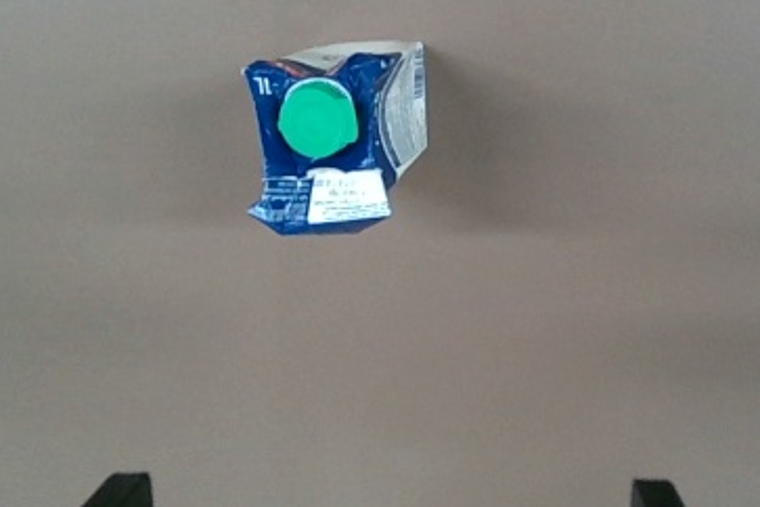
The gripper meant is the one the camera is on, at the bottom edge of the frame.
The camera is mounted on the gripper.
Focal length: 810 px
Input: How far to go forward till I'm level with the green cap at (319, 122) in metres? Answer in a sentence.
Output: Counting only the direction the gripper points, the green cap at (319, 122) is ahead of the jaw tips by 0.189 m.
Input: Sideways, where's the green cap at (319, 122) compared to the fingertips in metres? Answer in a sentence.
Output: Taken left-right from the claw, the green cap at (319, 122) is located 0.044 m left.
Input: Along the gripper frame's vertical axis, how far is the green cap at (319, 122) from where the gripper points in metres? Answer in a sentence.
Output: On the wrist cam picture, the green cap at (319, 122) is away from where the fingers aim, vertically, by 0.073 m up.
